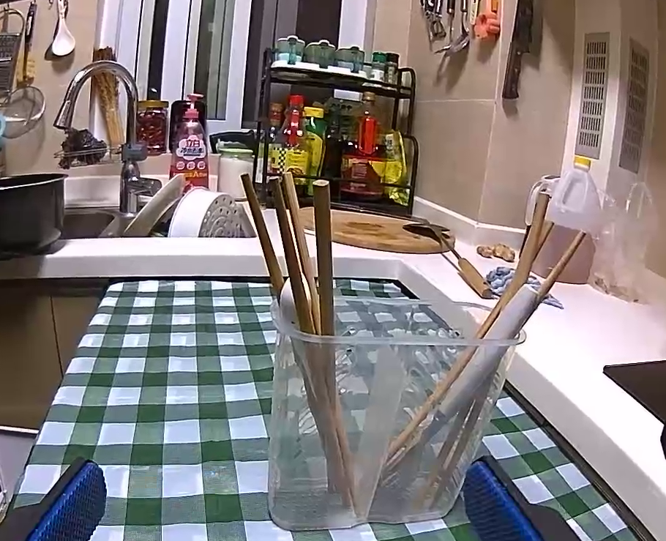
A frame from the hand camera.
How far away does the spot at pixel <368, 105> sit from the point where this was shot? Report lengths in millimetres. 1149 mm.
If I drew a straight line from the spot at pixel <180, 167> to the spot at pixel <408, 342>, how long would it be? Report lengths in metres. 1.015 m.
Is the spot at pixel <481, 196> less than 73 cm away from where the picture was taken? Nope.
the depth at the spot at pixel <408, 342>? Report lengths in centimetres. 23.7 cm.
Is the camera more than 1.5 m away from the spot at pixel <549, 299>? Nope.
